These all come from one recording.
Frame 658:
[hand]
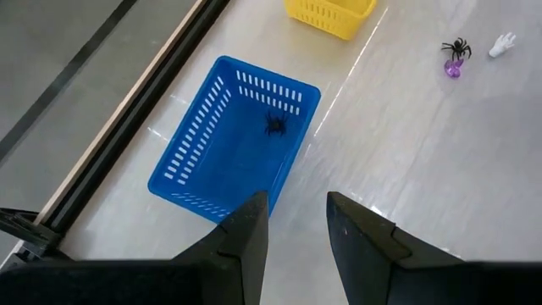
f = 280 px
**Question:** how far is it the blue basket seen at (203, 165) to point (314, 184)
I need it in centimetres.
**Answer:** Around 12.4 centimeters

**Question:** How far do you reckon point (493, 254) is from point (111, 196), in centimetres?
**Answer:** Around 40.4 centimeters

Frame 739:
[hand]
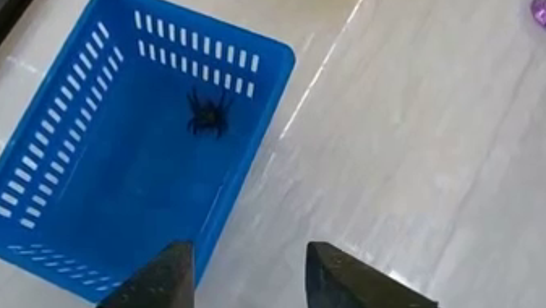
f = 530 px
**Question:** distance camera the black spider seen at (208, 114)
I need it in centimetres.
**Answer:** Around 31.0 centimeters

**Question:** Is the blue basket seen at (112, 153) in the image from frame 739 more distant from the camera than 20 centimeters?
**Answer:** Yep

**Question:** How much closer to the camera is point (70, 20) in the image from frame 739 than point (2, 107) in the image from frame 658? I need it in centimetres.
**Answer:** 105.0 centimeters

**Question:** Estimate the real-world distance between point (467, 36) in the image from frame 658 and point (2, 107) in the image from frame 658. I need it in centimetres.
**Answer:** Around 192.8 centimeters

